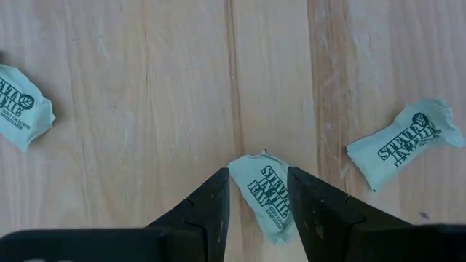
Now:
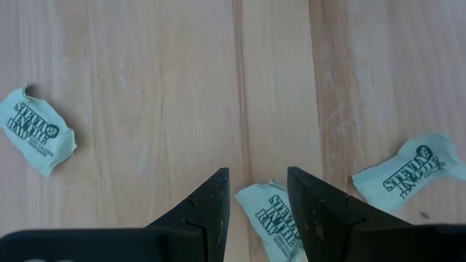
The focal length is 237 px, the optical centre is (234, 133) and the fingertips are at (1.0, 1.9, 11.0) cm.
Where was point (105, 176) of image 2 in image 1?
[88, 150]
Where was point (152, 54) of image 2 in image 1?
[134, 17]
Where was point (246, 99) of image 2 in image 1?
[237, 66]
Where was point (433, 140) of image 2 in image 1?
[430, 106]
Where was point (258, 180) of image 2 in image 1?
[249, 151]
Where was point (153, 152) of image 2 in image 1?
[139, 123]
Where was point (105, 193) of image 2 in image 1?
[90, 168]
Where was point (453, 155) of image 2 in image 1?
[450, 122]
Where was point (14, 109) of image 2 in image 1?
out of view
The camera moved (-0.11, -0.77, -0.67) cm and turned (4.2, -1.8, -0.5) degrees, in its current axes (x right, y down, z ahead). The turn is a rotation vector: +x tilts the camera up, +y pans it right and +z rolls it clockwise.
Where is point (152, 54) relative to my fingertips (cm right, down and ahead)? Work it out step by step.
Match in image 1: (134, 17)
Lens distortion: small
With the camera's turn undone = (134, 17) rotated by (-4.2, 1.8, 0.5) degrees = (147, 38)
Shift in y = 38 − 54 = -16 px
Pixels from centre = 38 − 133 = -95 px
Depth = (focal length × move down − pixels from centre × move ahead) / shift = (237 × (-0.77) − (-95) × (-0.67)) / (-16) = (-182.49 − 63.65) / (-16) = -246.14 / (-16) = 15.4 cm
Right of the camera = (x − centre x) × depth / focal length = (152 − 234) × 15.4 / 237 = -5.3 cm
Down from the camera = (y − centre y) × depth / focal length = (54 − 133) × 15.4 / 237 = -5.1 cm
Offset = (right, down, depth) − fingertips = (-5.3, -5.1, 15.4) − (1.0, 1.9, 11.0) = (-6.3, -7.0, 4.4) cm
If I closed now, would that point be between the fingertips? no
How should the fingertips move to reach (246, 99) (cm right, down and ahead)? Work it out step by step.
Match in image 1: (237, 66)
Lens distortion: small
With the camera's turn undone = (237, 66) rotated by (-4.2, 1.8, 0.5) degrees = (245, 84)
Shift in y = 84 − 99 = -15 px
Pixels from centre = 84 − 133 = -49 px
Depth = (focal length × move down − pixels from centre × move ahead) / shift = (237 × (-0.77) − (-49) × (-0.67)) / (-15) = (-182.49 − 32.83) / (-15) = -215.32 / (-15) = 14.4 cm
Right of the camera = (x − centre x) × depth / focal length = (246 − 234) × 14.4 / 237 = 0.7 cm
Down from the camera = (y − centre y) × depth / focal length = (99 − 133) × 14.4 / 237 = -2.1 cm
Offset = (right, down, depth) − fingertips = (0.7, -2.1, 14.4) − (1.0, 1.9, 11.0) = (-0.3, -4.0, 3.4) cm
If I closed now, would that point be between the fingertips? no
